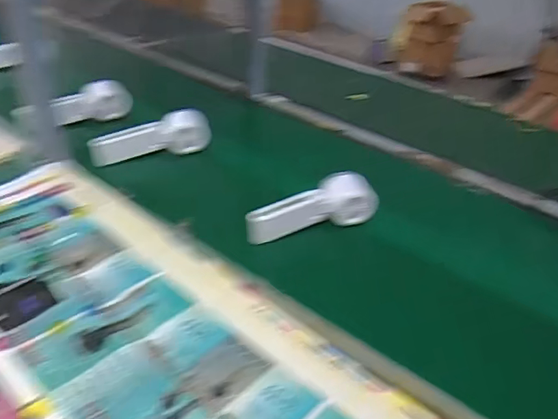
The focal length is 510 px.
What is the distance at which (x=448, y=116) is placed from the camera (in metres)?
0.981

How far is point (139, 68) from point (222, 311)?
0.864 metres

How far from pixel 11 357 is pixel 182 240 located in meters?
0.218

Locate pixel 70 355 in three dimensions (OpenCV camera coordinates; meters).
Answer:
(-0.191, 0.134, 0.486)

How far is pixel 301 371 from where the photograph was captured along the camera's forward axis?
1.555ft

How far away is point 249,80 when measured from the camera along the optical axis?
107.5 centimetres

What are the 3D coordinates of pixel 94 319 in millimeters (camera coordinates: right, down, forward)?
(-183, 110, 527)

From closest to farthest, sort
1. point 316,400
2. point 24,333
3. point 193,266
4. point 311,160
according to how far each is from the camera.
point 316,400, point 24,333, point 193,266, point 311,160

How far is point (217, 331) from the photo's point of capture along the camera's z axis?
0.514m

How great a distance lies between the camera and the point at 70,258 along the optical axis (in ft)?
1.990

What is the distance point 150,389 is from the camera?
45.9 centimetres

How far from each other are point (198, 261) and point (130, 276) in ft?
0.248

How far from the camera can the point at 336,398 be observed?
451 millimetres

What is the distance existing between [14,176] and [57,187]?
83mm

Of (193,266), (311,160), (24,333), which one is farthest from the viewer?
(311,160)

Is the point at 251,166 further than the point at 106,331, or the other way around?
the point at 251,166

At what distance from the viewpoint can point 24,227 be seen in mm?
648

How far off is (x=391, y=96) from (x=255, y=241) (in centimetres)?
53.1

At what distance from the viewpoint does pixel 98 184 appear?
735 mm

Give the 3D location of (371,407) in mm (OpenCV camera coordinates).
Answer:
(81, 173, 444)

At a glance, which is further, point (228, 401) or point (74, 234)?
point (74, 234)

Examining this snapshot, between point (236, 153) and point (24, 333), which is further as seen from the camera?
point (236, 153)

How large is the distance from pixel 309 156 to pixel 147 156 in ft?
0.850
